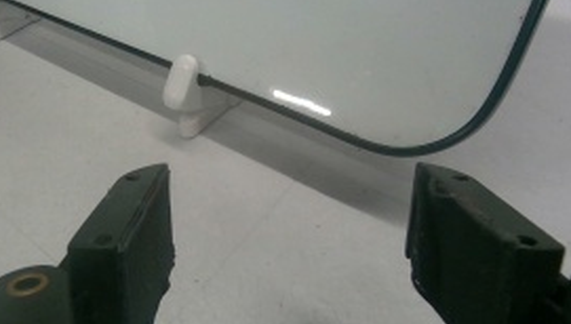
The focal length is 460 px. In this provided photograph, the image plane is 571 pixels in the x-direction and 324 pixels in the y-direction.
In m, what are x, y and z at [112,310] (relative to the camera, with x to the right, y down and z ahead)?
(-0.027, 0.023, 0.068)

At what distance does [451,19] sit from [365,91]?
0.033 meters

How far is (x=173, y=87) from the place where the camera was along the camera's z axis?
18.5cm

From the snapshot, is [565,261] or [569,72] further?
[569,72]

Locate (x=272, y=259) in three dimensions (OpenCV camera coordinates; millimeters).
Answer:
(-5, 35, 161)

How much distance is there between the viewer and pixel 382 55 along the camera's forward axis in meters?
0.152

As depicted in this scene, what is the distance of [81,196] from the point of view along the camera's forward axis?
0.185 meters

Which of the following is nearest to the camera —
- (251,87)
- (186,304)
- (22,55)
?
(186,304)

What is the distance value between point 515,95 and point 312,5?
105mm

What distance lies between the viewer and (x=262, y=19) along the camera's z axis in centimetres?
17.2

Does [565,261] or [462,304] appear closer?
[462,304]

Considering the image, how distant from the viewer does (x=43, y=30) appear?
0.278 metres

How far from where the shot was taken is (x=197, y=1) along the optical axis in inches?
7.33

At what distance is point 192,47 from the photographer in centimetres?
18.8

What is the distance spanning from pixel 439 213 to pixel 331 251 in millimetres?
77

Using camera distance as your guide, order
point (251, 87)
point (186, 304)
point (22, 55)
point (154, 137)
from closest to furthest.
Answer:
point (186, 304) < point (251, 87) < point (154, 137) < point (22, 55)

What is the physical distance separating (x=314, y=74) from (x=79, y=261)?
0.378 feet

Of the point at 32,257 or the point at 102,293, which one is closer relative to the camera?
the point at 102,293

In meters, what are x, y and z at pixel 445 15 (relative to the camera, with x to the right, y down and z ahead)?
(0.048, -0.044, 0.143)

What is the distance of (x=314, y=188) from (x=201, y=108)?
6.0cm

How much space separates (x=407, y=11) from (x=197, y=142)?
0.336 ft

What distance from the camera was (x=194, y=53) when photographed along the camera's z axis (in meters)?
0.188

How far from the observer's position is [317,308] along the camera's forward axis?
148 millimetres
